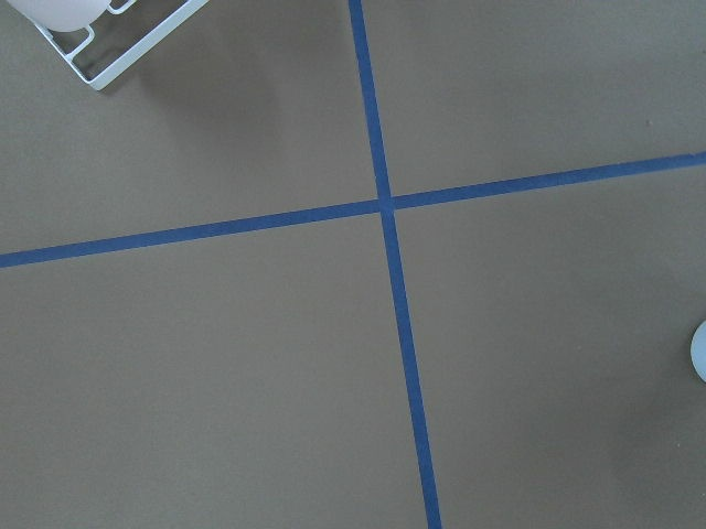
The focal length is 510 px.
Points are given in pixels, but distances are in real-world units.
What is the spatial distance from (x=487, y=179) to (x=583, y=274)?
0.330ft

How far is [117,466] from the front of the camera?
378 millimetres

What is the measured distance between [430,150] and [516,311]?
0.136 meters

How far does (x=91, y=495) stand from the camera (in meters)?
0.377

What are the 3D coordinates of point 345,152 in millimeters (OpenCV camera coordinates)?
(-6, -87, 386)

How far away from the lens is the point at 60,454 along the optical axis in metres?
0.378

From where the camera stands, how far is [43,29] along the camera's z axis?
387mm

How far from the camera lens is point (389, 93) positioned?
0.388 metres

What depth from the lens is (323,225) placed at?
38.4 centimetres

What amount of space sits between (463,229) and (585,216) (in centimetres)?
9.1

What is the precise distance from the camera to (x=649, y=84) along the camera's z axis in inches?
15.21

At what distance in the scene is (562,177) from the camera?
384 mm

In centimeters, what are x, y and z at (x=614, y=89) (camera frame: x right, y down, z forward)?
(19.7, -13.4, 38.6)

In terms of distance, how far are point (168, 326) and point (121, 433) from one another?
0.281 feet

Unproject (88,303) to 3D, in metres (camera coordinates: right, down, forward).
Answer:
(-0.198, 0.027, 0.383)

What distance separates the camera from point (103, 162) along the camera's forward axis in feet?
1.273

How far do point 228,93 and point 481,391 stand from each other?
0.962 feet

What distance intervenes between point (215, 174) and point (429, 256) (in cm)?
17.2
